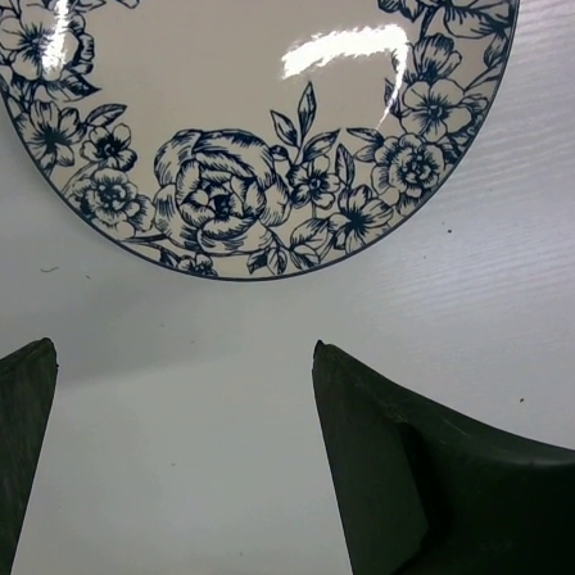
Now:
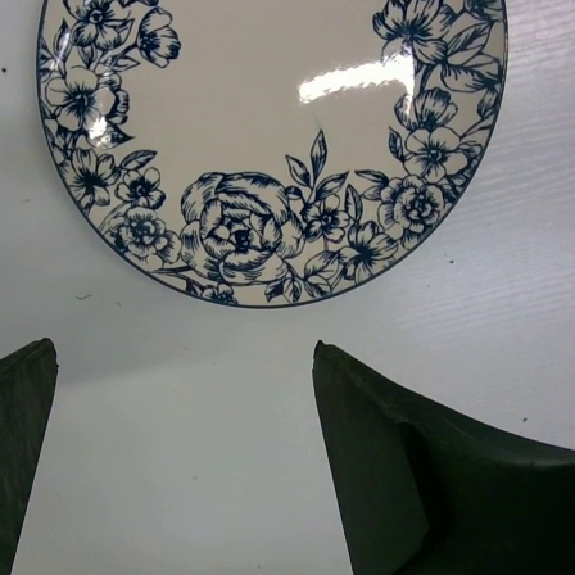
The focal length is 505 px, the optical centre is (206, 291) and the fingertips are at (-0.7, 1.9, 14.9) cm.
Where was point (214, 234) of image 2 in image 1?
[192, 199]
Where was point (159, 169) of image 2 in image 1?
[129, 126]
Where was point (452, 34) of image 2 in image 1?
out of view
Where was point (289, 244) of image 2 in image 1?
[274, 210]
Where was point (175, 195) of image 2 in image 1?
[147, 155]
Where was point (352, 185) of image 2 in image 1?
[343, 145]
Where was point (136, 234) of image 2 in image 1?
[105, 198]
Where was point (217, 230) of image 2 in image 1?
[195, 195]
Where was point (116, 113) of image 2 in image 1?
[79, 61]
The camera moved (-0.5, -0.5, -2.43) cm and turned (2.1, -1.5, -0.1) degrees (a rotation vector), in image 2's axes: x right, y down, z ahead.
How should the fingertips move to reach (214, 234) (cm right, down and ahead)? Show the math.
Same point in image 1: (192, 199)
Lens distortion: small
Without the rotation = (192, 199) rotated by (-2.1, 1.5, 0.1) degrees = (205, 218)
Disparity in y = 218 - 234 = -16 px
Pixels from centre = 218 - 291 = -73 px
Depth = (focal length * move down - pixels from centre * move ahead) / disparity = (505 * (-0.5) - (-73) * (-2.43)) / (-16) = (-252.5 - 177.39) / (-16) = -429.89 / (-16) = 26.9 cm
Right of the camera = (x - centre x) * depth / focal length = (214 - 206) * 26.9 / 505 = 0.4 cm
Down from the camera = (y - centre y) * depth / focal length = (234 - 291) * 26.9 / 505 = -3.0 cm
From the fingertips = (right, down, depth) - fingertips = (0.4, -3.0, 26.9) - (-0.7, 1.9, 14.9) = (1.1, -4.9, 12.0) cm
Between the fingers? no
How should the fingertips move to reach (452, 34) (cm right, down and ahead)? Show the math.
Same point in image 1: out of view, so can't triangulate
Depth ~ 23.3 cm
Right of the camera ~ 11.5 cm
Down from the camera ~ -12.1 cm
From the fingertips = (right, down, depth) - fingertips = (11.5, -12.1, 23.3) - (-0.7, 1.9, 14.9) = (12.2, -14.0, 8.4) cm
Between the fingers? no
